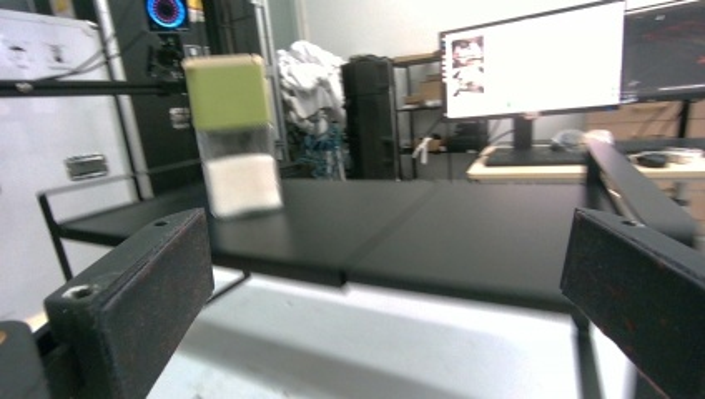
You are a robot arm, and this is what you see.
(1) Let me know the depth of the green-lidded jar located at (235,132). Use mm. Say it as you would aloud.
Solution: Two hundred eighty-five millimetres.
(2) Which is the more distant of point (330,233) and point (290,140)?
Solution: Point (290,140).
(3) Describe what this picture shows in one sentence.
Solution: Between two dark gripper jaws, a clear container with a green lid and white contents stands on a black shelf in a cluttered room with computer monitors in the background.
(4) Okay, point (359,298) versus point (207,148): which one's closer to the camera?
Solution: Point (207,148).
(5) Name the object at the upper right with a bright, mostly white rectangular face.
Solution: A computer monitor
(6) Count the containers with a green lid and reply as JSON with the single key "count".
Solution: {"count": 1}
